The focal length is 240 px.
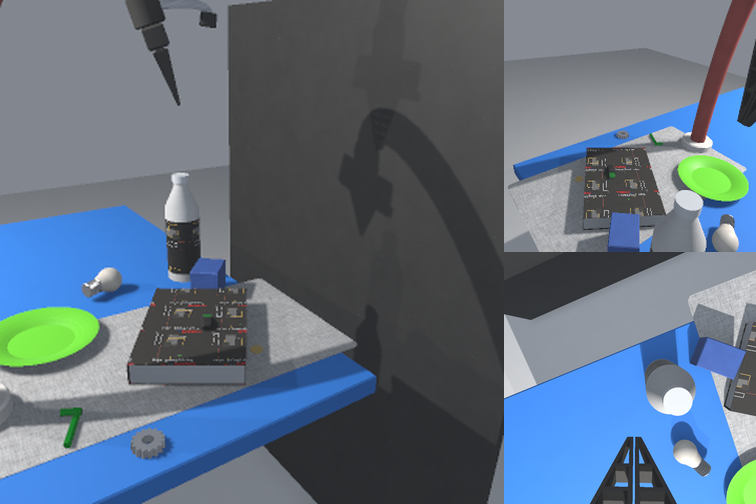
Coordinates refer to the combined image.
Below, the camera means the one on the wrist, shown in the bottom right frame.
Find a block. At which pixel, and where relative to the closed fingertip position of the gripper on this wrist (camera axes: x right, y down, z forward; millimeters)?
(718, 357), offset (137, -68, 246)

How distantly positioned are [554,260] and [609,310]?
539mm

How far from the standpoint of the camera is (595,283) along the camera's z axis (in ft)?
3.721

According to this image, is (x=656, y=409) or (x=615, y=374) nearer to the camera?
(x=656, y=409)

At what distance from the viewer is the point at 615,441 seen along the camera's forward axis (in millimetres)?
464

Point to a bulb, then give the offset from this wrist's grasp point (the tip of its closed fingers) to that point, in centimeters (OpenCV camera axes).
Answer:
(691,457), offset (10.4, 10.4, 28.5)

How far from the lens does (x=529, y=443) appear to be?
473 millimetres

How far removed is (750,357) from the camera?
15.66 inches

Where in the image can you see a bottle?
(673, 394)

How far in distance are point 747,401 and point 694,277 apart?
1009 millimetres

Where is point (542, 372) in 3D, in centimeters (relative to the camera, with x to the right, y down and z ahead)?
(-49.5, -2.9, 134.8)

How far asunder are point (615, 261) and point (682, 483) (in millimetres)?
864

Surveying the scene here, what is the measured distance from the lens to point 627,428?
45.9cm

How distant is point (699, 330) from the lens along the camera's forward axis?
1.398 feet

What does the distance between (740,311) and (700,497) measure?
0.362 m

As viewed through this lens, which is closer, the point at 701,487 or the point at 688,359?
the point at 688,359

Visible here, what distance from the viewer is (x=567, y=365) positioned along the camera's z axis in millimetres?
1335

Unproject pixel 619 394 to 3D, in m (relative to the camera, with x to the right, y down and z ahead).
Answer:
(-0.021, 0.030, 0.450)

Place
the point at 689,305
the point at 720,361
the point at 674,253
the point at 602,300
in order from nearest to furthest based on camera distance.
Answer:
the point at 720,361 → the point at 689,305 → the point at 674,253 → the point at 602,300

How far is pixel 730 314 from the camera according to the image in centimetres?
42.0
